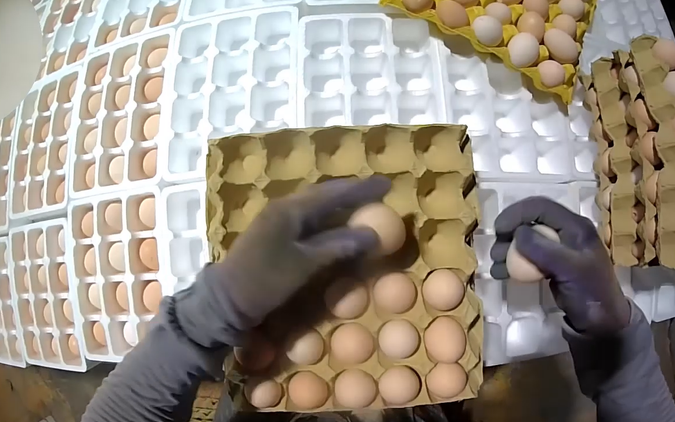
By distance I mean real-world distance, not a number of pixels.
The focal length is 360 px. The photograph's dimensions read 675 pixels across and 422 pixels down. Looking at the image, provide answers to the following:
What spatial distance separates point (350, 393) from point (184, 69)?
480mm

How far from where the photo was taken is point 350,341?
13.11 inches

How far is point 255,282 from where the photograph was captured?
0.241 meters

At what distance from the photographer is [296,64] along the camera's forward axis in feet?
1.437

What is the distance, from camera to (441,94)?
426 millimetres

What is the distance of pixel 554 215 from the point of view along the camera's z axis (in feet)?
0.780

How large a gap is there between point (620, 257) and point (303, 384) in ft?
1.392

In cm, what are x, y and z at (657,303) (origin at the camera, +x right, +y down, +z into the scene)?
(53.6, 13.7, 40.3)

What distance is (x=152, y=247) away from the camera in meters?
0.431

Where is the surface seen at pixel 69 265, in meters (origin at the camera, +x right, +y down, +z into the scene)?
(-0.412, 0.065, 0.426)

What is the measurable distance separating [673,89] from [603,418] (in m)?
0.378

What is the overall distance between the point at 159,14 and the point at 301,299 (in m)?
0.509

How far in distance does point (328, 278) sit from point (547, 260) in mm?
199

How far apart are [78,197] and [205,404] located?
50.0 centimetres

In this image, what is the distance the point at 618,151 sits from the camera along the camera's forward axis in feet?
1.173

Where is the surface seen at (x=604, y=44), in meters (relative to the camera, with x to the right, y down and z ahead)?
(0.442, -0.311, 0.436)

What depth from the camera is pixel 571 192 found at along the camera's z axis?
0.427m

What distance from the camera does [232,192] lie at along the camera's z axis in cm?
35.6
